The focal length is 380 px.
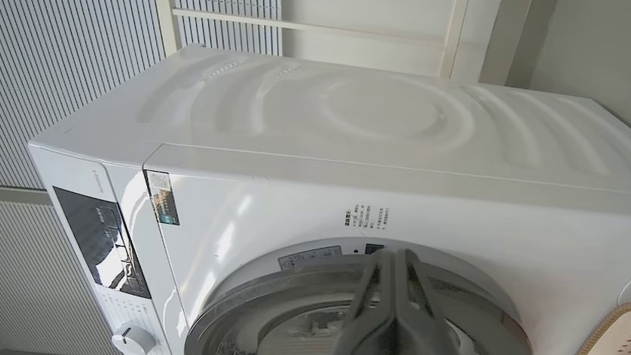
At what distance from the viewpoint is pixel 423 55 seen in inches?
56.04

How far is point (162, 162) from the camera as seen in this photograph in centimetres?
48.0

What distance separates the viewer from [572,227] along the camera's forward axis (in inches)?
16.32

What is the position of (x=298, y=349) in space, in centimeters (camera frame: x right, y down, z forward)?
(-2.9, 26.9, 56.9)

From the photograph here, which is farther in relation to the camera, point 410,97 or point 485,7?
point 485,7

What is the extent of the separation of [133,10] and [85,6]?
0.565 ft

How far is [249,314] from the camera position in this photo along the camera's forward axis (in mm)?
482

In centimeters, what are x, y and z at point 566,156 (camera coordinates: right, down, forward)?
(37.3, -3.5, 51.4)

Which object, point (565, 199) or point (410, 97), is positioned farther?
point (410, 97)

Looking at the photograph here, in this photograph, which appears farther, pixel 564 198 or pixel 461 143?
pixel 461 143

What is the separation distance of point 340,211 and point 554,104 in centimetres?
61.6

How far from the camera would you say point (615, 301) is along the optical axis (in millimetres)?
455

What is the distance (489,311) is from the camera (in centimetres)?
42.3

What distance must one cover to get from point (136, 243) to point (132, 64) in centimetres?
118.7

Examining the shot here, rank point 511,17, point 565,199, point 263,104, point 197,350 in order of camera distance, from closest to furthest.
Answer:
point 565,199
point 197,350
point 263,104
point 511,17

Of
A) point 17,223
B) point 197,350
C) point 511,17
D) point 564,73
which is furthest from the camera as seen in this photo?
point 17,223

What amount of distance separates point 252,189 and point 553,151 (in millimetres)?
447

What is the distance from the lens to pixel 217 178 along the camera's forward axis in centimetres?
46.0

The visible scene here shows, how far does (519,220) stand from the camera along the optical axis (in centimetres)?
42.0

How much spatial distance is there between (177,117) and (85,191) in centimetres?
15.5

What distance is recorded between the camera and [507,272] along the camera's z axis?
45.7 cm

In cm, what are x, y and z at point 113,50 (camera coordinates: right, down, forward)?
(-71.0, -44.2, 153.0)

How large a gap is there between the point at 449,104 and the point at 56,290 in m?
2.269
